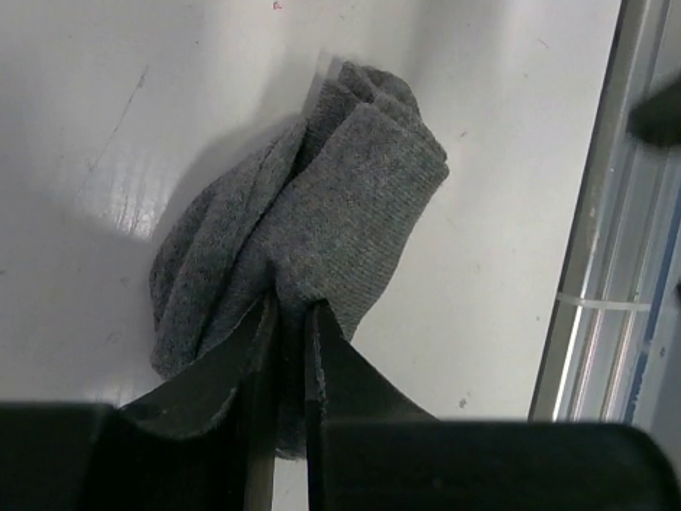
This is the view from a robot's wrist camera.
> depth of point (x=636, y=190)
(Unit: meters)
0.271
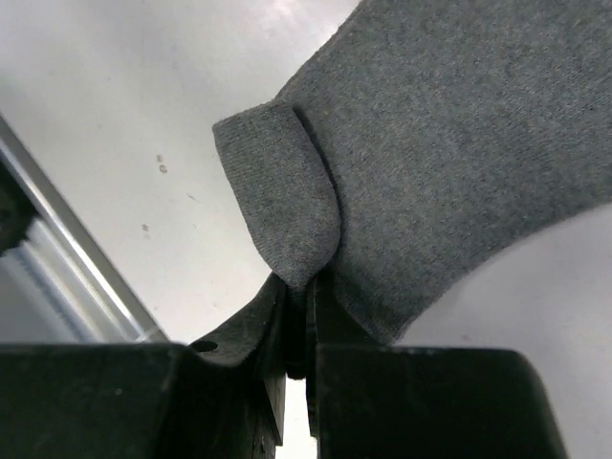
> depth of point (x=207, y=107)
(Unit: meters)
0.154
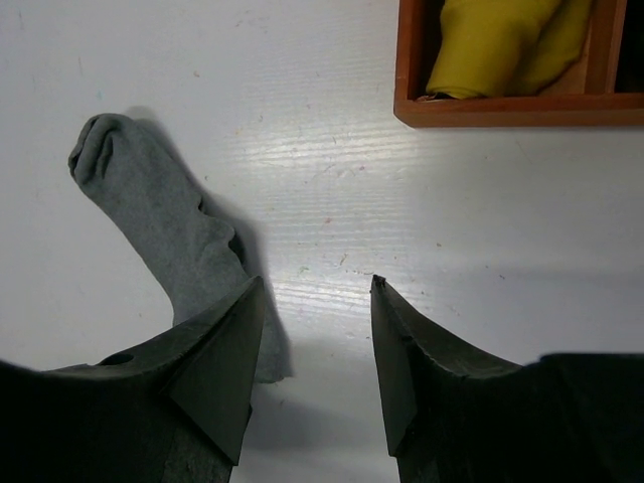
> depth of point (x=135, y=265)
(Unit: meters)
0.340
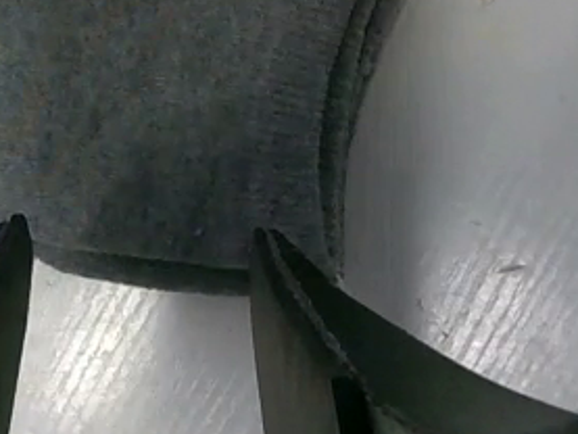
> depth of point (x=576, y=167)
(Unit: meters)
0.176
